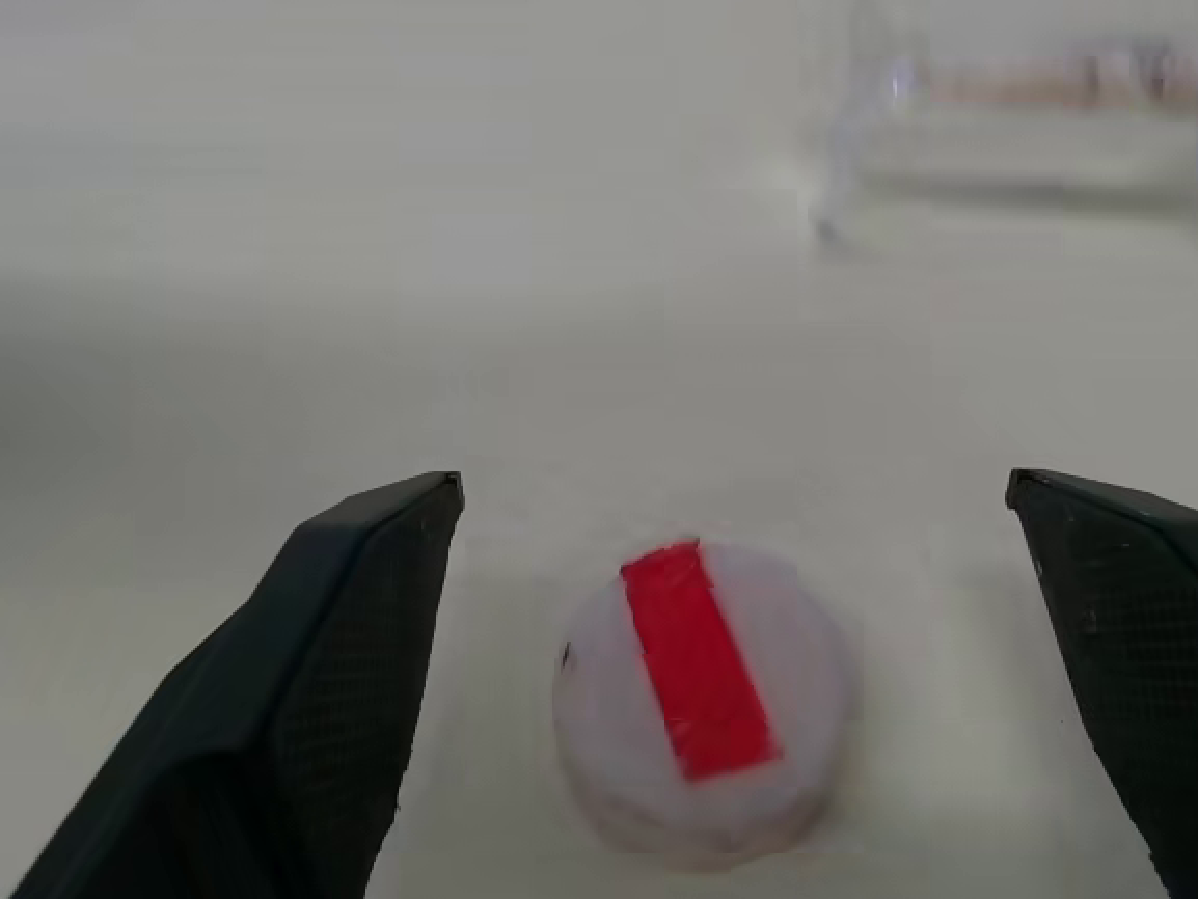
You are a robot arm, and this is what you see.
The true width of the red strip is 1.0 centimeters.
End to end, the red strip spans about 2.6 centimeters.
